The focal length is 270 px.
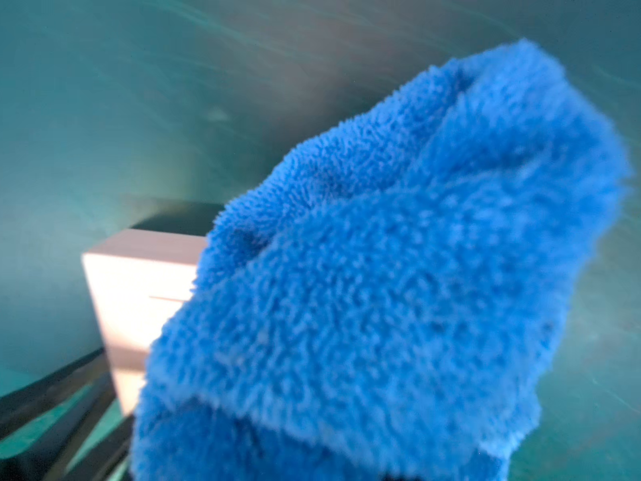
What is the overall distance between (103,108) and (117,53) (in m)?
0.02

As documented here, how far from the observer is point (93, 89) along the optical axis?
0.316 feet

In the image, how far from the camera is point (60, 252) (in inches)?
4.72

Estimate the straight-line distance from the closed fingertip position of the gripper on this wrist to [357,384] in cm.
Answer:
6.1

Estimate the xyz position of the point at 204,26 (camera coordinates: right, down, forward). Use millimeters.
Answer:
(-38, -65, 87)

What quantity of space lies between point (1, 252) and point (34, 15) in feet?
0.31

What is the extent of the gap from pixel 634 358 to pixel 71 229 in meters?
0.24

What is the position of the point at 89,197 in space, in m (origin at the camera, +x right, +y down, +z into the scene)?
(-0.094, -0.017, 0.110)

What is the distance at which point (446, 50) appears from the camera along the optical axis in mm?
83

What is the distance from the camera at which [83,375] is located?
0.358 ft

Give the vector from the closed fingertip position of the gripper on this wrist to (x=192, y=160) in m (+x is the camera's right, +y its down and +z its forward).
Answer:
(-0.049, -0.078, 0.006)

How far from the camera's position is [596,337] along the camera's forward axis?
109 mm

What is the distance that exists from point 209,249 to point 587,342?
5.88 inches

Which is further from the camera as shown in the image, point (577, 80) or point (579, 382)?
point (579, 382)

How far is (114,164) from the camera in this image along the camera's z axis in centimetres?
10.5

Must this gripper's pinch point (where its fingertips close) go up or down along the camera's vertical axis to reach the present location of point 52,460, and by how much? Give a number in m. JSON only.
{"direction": "down", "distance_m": 0.032}

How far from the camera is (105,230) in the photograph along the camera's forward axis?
114 mm

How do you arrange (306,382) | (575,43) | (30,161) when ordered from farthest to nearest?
1. (30,161)
2. (575,43)
3. (306,382)

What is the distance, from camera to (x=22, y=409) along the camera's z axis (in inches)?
3.67

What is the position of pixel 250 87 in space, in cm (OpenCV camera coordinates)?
(-2.4, -4.9, 9.1)

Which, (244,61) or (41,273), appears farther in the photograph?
(41,273)

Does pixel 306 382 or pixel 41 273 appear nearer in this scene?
pixel 306 382

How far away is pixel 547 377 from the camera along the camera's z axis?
11.8cm

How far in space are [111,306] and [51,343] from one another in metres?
0.08

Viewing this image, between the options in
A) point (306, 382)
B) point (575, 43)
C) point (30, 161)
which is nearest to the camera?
point (306, 382)

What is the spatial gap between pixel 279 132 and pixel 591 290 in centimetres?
13.1

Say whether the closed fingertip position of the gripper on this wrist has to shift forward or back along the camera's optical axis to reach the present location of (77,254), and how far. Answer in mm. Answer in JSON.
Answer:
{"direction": "forward", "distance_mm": 24}
